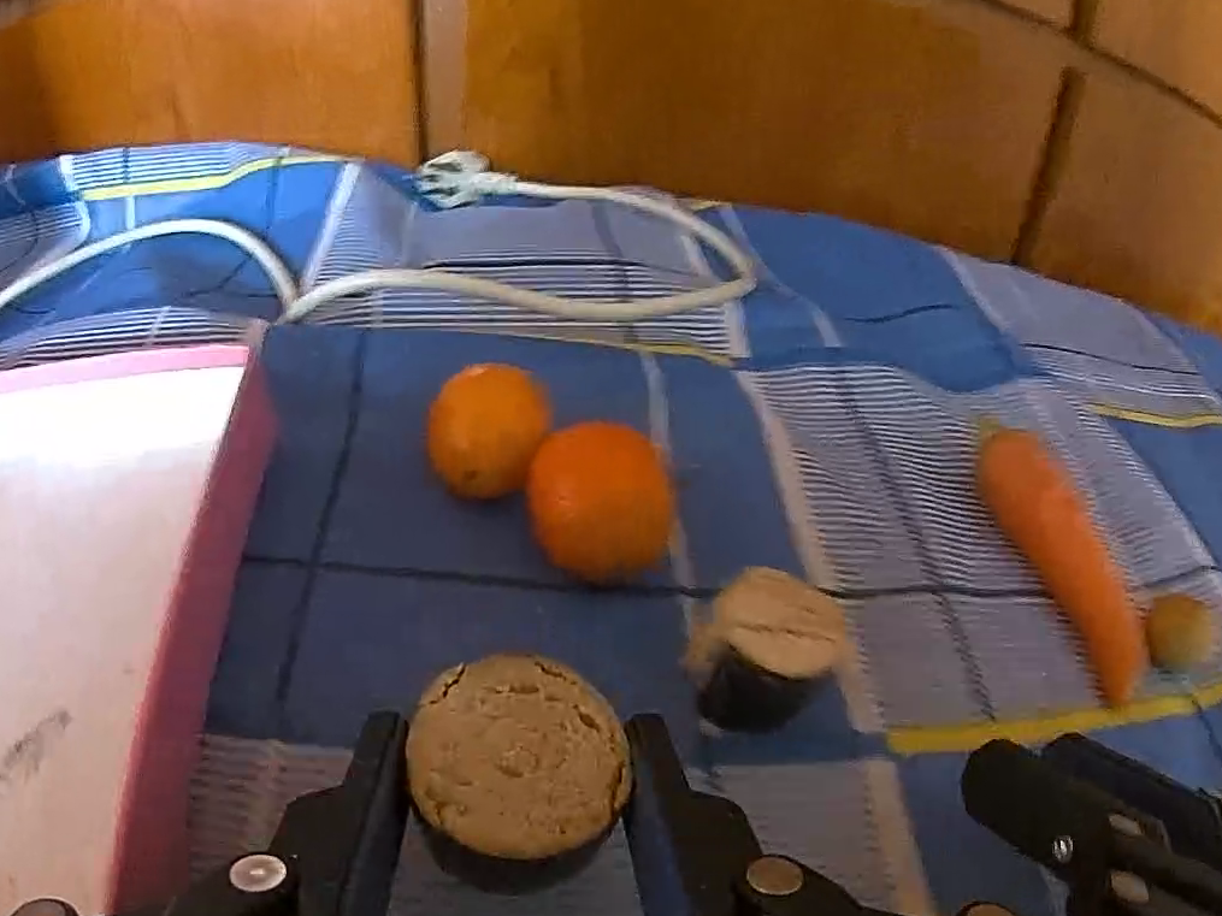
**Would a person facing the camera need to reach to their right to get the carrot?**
no

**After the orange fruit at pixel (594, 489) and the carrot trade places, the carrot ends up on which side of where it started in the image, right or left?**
left

